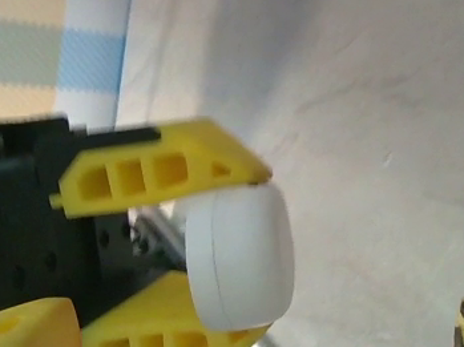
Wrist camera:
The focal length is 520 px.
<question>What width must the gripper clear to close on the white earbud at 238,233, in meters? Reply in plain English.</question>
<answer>The white earbud at 238,233 measures 0.030 meters across.</answer>
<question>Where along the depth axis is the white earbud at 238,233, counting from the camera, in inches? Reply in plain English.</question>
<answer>From the viewpoint of this photo, the white earbud at 238,233 is 5.6 inches away.</answer>
